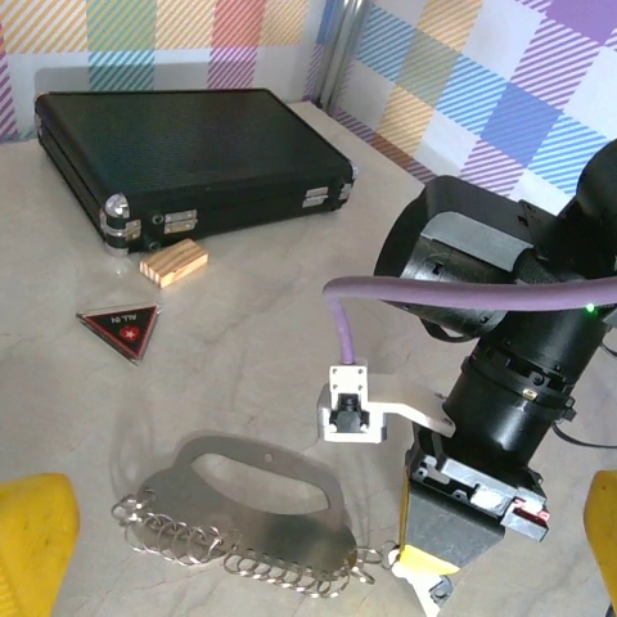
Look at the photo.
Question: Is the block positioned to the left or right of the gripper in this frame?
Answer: left

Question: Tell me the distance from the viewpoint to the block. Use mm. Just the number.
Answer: 474

